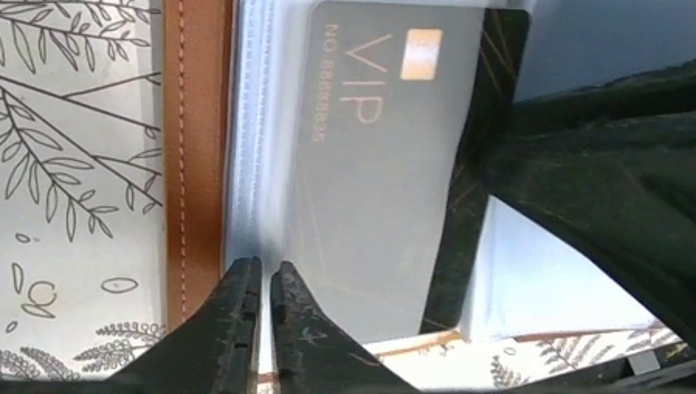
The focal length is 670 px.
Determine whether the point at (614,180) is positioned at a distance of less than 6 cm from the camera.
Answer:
nope
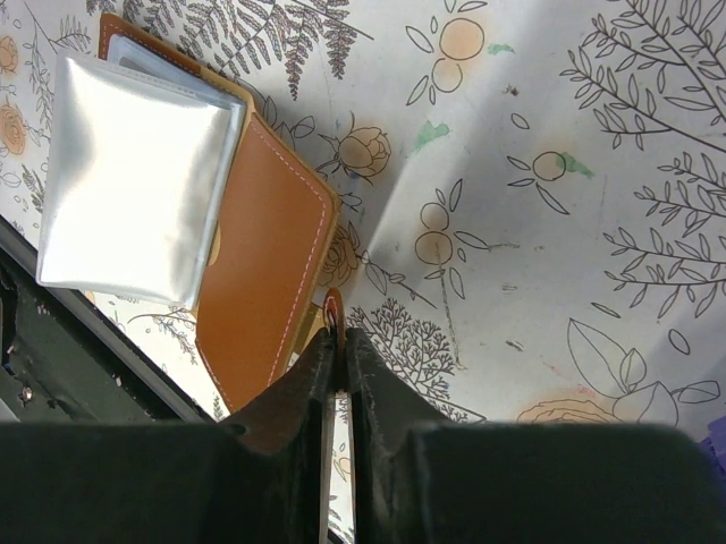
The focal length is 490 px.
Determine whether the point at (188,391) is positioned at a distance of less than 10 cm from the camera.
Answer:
nope
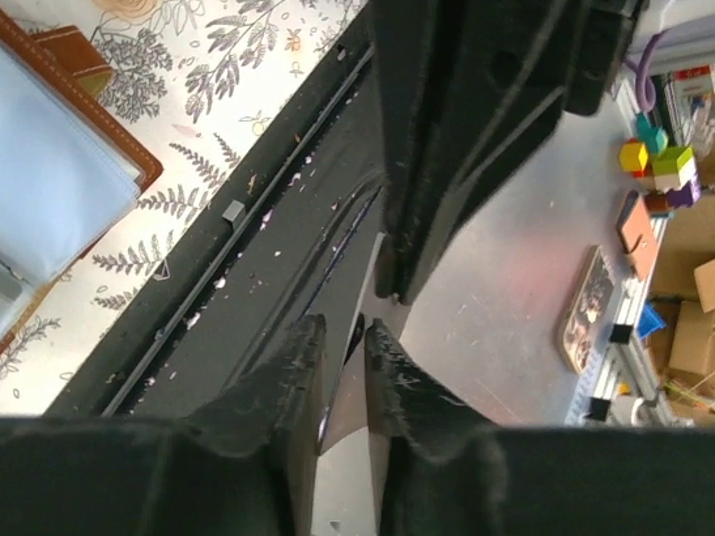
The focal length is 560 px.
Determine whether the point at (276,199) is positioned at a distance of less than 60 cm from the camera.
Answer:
yep
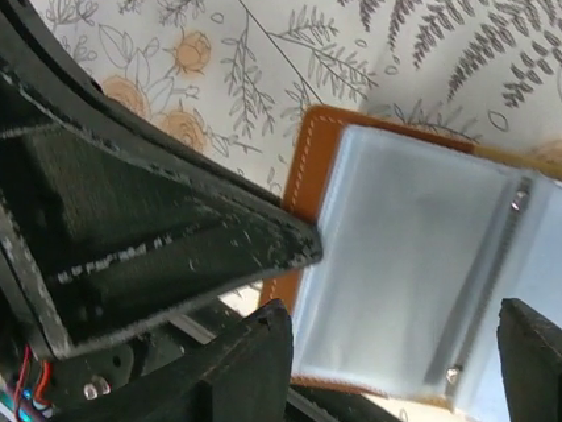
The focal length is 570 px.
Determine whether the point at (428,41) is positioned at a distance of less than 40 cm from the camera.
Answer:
yep
